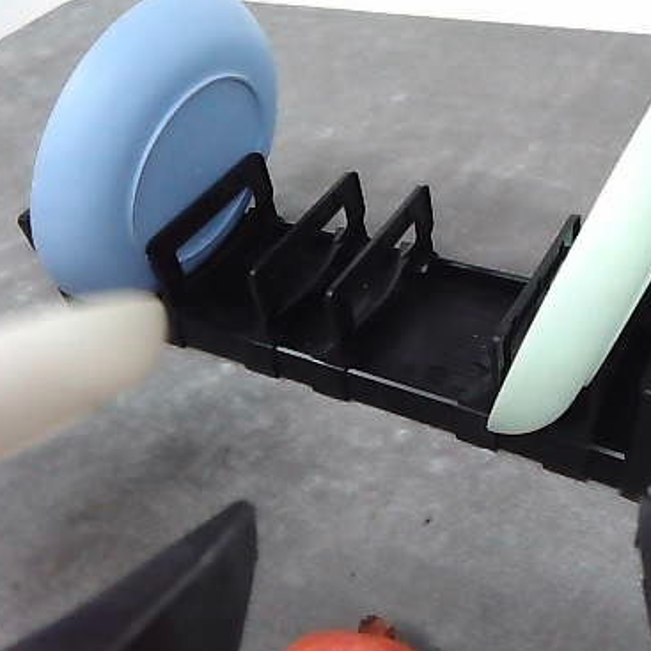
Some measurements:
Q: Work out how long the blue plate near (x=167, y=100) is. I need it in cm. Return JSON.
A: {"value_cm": 18.1}
